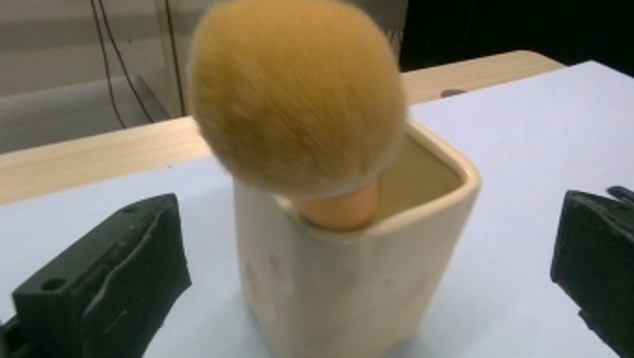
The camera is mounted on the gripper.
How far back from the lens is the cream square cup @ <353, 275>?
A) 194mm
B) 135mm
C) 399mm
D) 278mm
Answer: B
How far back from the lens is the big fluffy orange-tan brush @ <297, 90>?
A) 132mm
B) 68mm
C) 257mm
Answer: B
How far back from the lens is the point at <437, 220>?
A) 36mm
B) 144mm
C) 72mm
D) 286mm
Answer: B
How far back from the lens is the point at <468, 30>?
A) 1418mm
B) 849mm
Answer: A
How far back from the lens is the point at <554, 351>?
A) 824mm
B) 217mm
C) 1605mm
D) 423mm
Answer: B
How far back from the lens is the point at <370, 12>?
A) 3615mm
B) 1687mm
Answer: B
